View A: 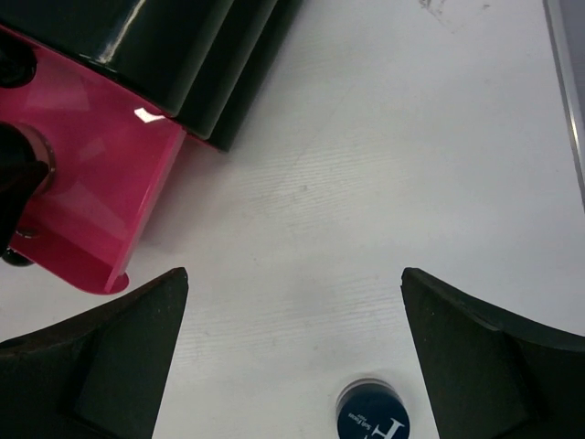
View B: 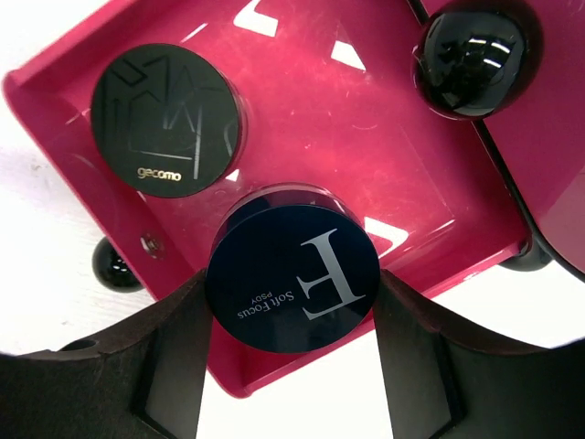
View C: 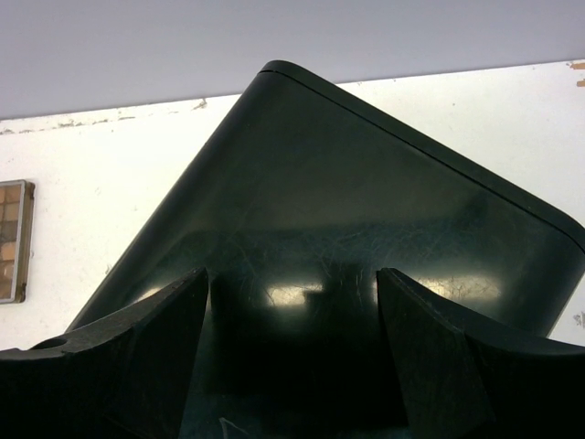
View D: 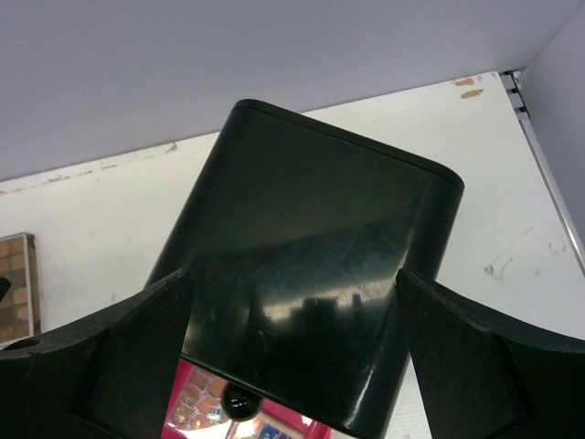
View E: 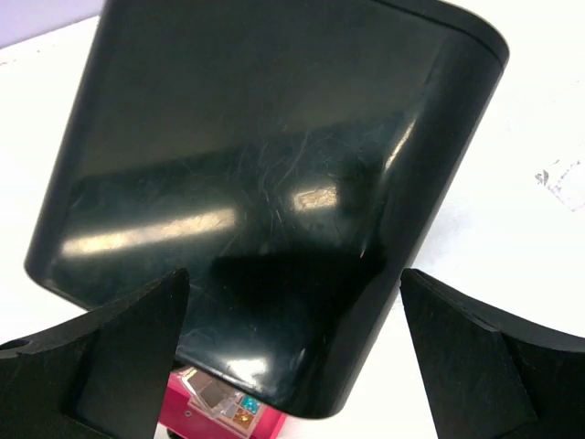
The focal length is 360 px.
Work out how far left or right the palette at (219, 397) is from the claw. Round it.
left: 0.07 m
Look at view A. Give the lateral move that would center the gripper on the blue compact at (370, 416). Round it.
right: 0.07 m
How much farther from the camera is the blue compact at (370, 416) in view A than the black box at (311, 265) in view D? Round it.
0.07 m
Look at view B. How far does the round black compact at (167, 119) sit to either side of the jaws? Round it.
left: 0.05 m
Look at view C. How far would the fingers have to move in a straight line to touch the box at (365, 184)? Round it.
0.05 m
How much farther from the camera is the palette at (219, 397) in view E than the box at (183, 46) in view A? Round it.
0.15 m
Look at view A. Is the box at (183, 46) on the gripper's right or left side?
left
